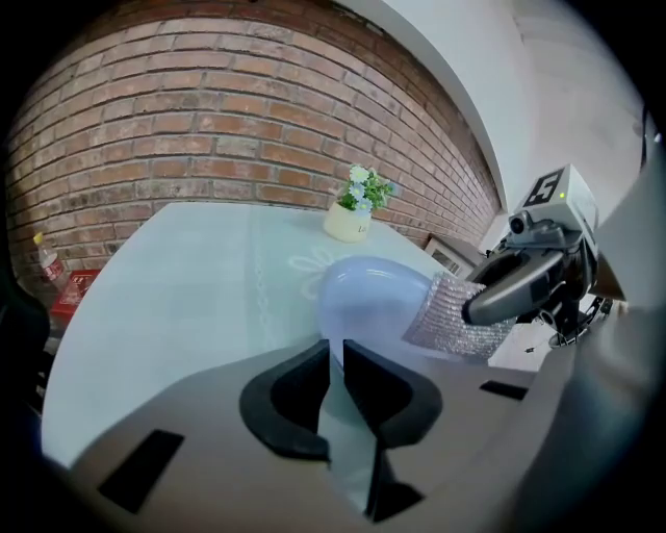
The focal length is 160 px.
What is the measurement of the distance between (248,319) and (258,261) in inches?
4.02

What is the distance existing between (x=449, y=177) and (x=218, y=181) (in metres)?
1.088

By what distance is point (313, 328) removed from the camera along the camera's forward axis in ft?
0.536

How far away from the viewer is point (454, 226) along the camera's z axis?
1075 millimetres

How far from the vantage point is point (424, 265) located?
15.99 inches

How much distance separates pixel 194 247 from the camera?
7.99 inches

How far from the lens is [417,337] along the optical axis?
126 mm

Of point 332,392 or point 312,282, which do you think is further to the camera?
point 312,282

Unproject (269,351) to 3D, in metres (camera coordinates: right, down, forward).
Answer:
(-0.060, 0.079, 0.128)

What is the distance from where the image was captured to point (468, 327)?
108 millimetres

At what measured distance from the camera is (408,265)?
37.2cm

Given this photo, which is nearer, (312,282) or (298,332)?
(298,332)

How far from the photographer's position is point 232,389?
9.1 cm

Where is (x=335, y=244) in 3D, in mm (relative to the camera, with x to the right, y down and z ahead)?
(4, -48, 351)

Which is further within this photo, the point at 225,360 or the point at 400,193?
the point at 400,193

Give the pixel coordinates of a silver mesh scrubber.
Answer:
(458, 318)

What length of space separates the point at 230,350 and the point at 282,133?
1.611 feet

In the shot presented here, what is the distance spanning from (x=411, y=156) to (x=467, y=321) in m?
0.708
